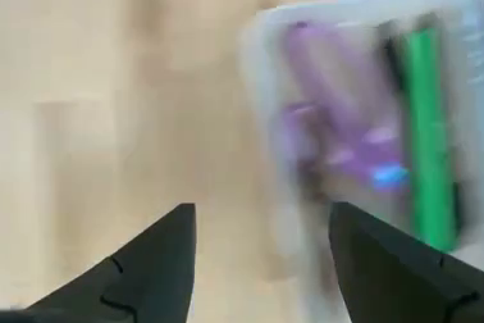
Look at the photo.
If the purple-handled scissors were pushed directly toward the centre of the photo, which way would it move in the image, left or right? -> left
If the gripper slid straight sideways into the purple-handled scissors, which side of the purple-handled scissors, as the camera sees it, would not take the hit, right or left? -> right
